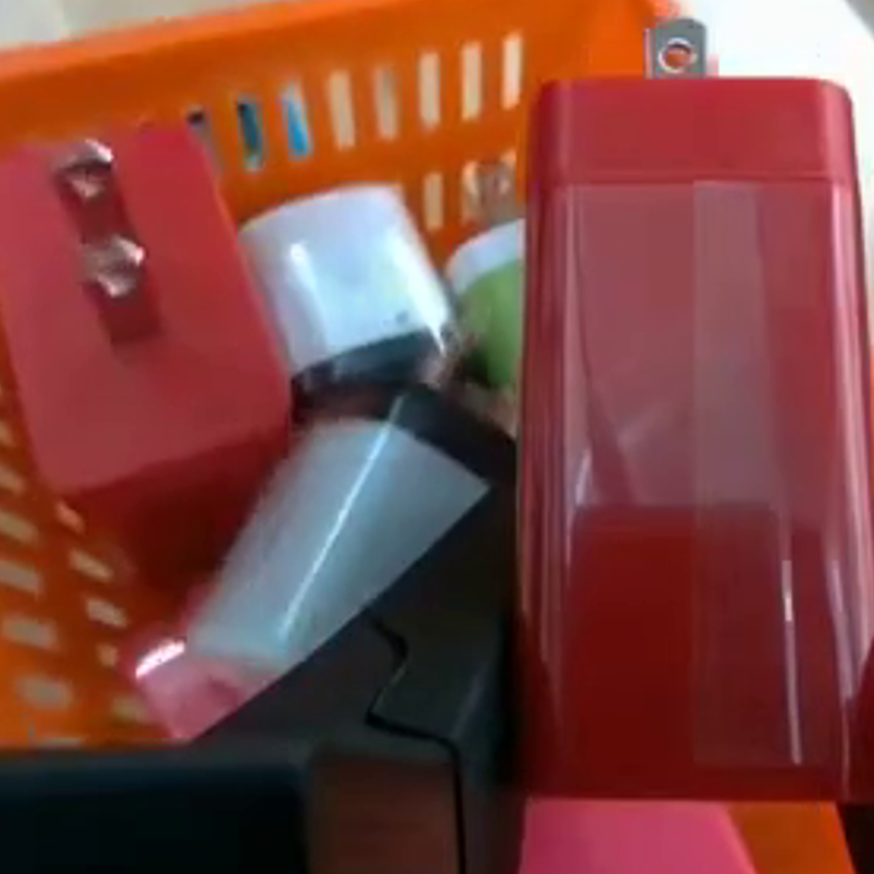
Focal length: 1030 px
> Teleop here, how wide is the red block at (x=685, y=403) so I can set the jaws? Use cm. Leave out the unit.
2.7
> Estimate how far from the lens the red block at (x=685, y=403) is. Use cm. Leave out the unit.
7.8
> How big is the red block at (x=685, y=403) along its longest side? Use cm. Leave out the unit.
5.6
